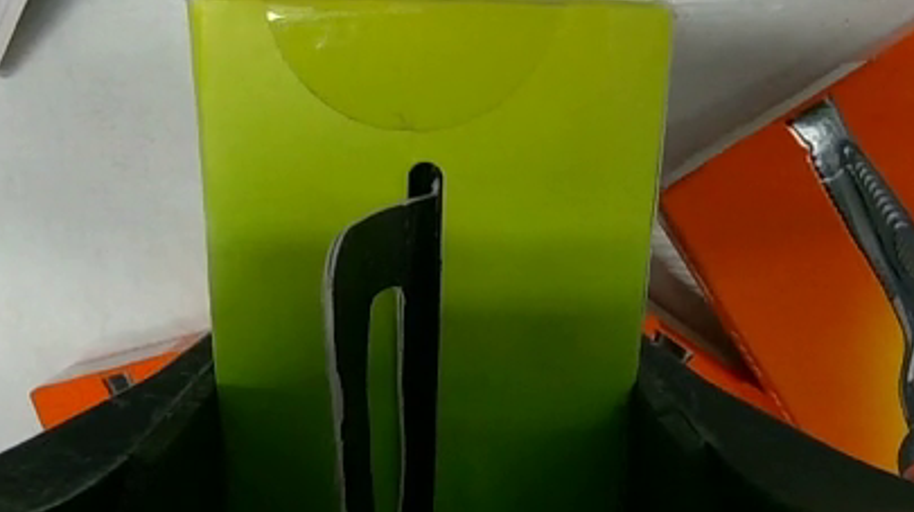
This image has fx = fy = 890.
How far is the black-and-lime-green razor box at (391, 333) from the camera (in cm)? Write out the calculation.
Real span ≈ 5.0 cm
Endpoints: (215, 335), (639, 332)
Span in pixels = √((639 - 215)² + (335 - 332)²) = 424 px
Distance from the camera = focal length · real span / span in pixels = 890 · 5.0 / 424 = 10.5 cm
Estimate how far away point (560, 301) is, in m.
0.10
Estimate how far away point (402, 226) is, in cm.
10.0
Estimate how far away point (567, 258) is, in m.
0.10
